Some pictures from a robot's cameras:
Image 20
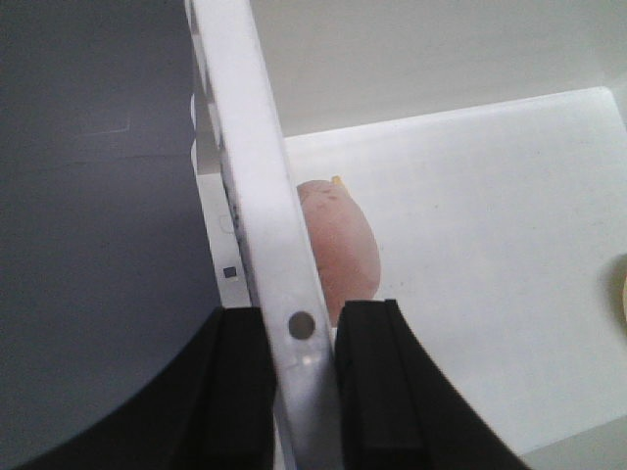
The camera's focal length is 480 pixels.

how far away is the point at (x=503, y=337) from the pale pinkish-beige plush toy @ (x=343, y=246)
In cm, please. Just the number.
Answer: 15.7
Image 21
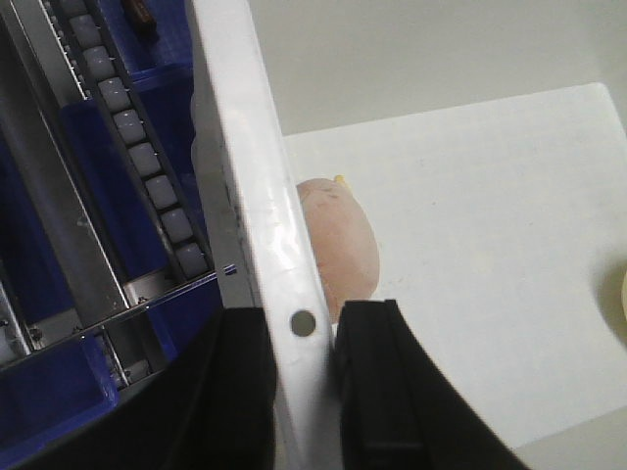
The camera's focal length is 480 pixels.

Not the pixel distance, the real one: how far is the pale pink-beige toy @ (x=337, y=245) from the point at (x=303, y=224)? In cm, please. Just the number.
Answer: 18.5
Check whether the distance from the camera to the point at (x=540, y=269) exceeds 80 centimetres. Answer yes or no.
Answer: no
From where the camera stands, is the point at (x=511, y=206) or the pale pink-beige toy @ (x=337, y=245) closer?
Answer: pale pink-beige toy @ (x=337, y=245)
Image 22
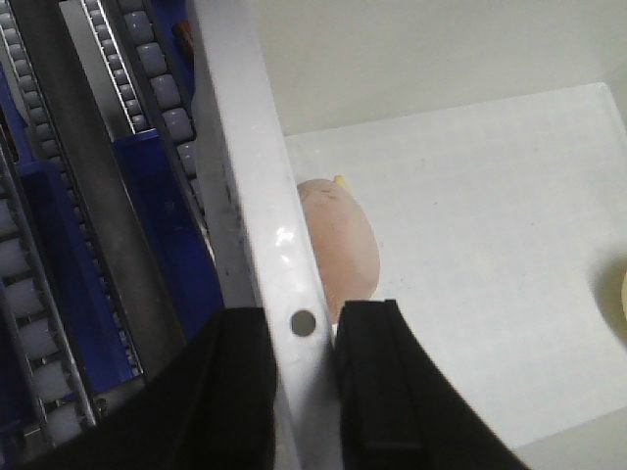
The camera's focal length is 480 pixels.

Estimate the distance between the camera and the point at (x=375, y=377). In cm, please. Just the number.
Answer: 8.6
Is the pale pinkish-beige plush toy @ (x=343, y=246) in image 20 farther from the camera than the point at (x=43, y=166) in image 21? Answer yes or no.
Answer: no
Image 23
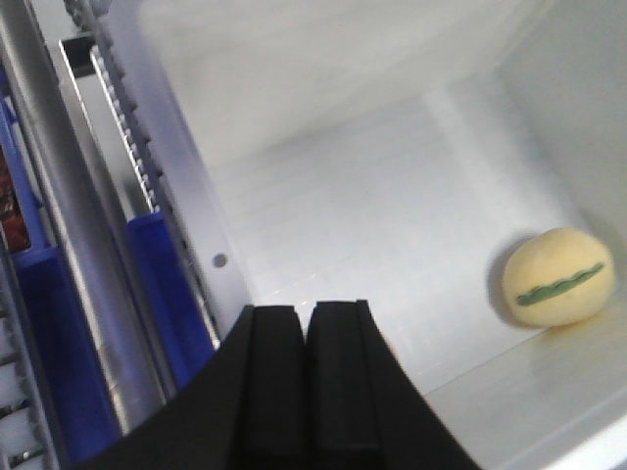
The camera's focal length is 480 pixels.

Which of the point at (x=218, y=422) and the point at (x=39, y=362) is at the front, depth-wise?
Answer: point at (x=218, y=422)
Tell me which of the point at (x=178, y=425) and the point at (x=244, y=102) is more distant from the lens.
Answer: point at (x=244, y=102)
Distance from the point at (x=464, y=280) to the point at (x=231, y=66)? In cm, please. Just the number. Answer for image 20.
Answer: 30.2
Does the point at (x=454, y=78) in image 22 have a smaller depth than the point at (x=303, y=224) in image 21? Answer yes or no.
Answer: no
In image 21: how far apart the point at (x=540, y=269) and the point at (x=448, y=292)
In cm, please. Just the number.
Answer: 8.6
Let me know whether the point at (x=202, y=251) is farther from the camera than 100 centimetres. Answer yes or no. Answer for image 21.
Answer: no
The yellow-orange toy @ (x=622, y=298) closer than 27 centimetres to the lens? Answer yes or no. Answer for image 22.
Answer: no
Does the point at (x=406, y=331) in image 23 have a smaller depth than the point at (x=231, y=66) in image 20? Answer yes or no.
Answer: no
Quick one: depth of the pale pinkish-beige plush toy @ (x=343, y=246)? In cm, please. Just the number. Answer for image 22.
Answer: 29.4
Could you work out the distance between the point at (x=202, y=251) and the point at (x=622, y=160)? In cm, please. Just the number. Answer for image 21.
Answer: 39.0
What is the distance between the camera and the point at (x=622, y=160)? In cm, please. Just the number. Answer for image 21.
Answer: 44.6
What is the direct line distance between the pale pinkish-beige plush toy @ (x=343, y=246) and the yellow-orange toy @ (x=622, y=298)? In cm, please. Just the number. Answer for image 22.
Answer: 26.4
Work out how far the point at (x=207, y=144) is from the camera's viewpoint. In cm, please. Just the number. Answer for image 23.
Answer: 39.9
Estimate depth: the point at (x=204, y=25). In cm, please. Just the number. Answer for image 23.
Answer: 27.5
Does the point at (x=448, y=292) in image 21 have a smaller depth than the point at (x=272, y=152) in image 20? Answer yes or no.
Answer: no
